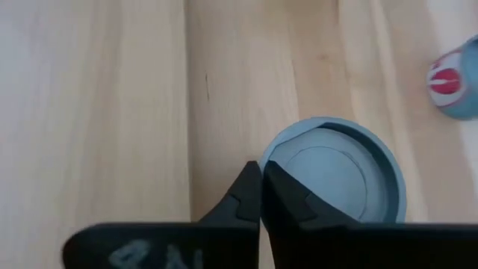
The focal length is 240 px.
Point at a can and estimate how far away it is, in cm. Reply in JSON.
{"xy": [452, 78], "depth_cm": 19.5}
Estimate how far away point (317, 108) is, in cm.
20.7
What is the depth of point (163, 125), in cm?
14.9
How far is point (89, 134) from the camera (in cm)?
14.5
